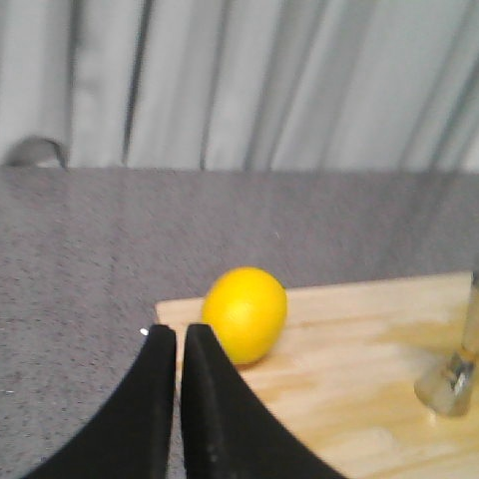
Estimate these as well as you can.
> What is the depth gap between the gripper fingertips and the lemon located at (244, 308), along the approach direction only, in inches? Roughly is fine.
about 9 inches
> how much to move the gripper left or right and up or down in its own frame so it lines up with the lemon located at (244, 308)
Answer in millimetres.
right by 51 millimetres, down by 122 millimetres
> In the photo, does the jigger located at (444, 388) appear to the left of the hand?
no
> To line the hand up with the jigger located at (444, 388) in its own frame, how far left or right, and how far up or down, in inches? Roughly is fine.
right by 8 inches, down by 7 inches
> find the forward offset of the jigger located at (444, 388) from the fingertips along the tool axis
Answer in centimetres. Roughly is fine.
about 21 centimetres
